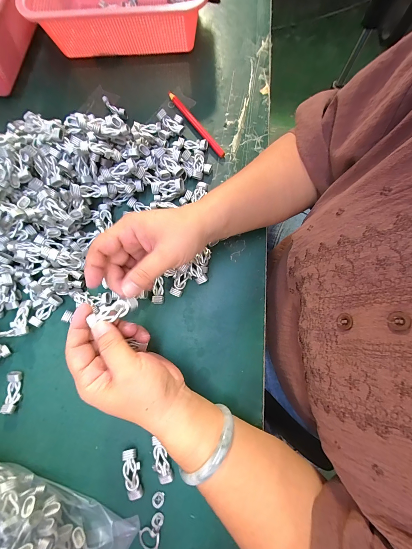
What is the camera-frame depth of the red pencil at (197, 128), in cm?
35.3
